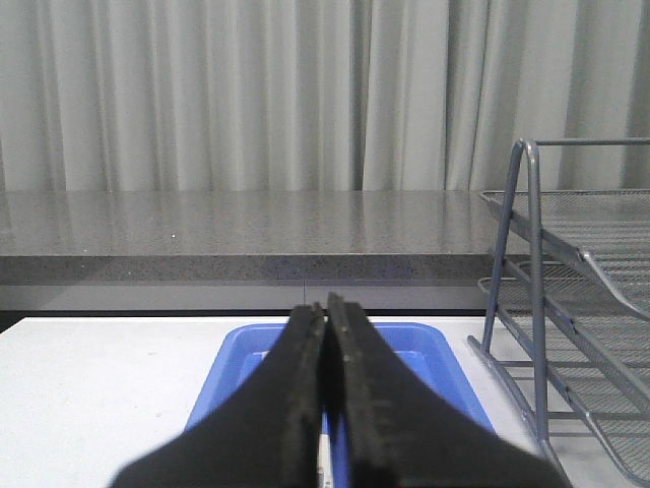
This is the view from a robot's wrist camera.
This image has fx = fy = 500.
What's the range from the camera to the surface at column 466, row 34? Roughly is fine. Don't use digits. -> one hundred twenty-two centimetres
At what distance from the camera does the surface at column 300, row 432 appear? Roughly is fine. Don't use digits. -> seven centimetres
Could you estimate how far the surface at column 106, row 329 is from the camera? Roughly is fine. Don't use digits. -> seventy-one centimetres
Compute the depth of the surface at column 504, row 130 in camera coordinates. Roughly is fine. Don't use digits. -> one hundred thirty centimetres
